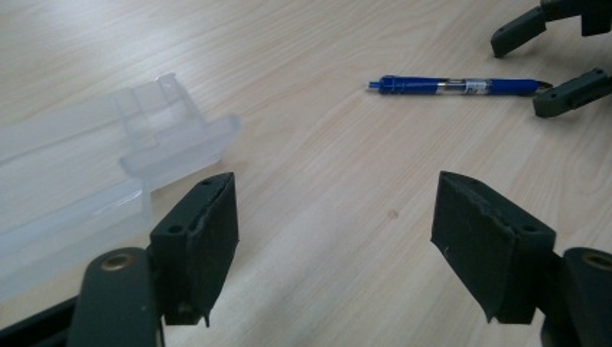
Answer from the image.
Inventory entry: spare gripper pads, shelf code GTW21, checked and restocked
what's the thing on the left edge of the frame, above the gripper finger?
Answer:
It's a translucent plastic container or tray.
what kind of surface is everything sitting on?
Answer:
A light wood-grain tabletop.
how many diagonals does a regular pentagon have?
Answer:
Five
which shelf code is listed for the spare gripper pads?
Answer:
GTW21
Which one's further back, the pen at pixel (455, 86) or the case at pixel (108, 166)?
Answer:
pen
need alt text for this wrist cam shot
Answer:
Black gripper fingers over a pale wood-look table with a blue pen and a clear plastic container, and a second gripper at the upper right.
